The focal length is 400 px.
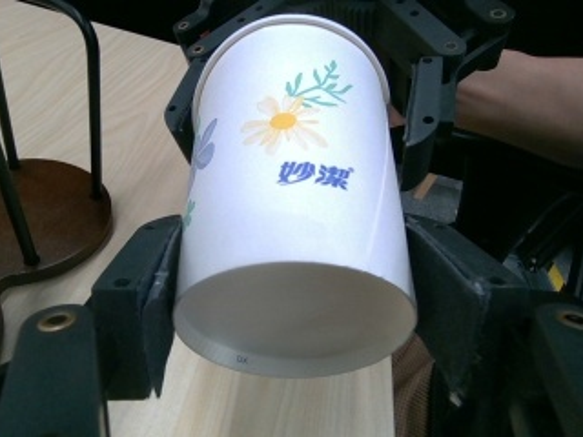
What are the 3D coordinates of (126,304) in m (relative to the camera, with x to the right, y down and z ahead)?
(-0.027, 0.014, 0.062)

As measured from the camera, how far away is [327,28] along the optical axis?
0.331ft

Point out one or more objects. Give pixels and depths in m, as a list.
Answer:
- cup [296,210]: 0.068 m

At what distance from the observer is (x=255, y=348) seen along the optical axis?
8.7 centimetres

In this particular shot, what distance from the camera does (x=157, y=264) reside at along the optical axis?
7.1 cm

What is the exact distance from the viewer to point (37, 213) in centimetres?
23.4

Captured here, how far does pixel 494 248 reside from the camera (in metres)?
0.468

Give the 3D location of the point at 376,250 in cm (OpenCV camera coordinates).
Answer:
(1.4, 0.5, 6.9)

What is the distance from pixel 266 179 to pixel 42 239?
20.8 cm

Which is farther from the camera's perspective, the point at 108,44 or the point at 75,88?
the point at 108,44

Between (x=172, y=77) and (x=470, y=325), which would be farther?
(x=172, y=77)

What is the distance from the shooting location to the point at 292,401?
20.4cm

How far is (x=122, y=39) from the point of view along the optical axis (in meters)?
0.485

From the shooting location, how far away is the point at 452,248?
7.6 cm

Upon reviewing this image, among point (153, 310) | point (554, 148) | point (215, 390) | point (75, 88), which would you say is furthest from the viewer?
point (75, 88)

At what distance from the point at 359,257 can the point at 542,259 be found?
5.165ft

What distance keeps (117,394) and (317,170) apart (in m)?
0.054
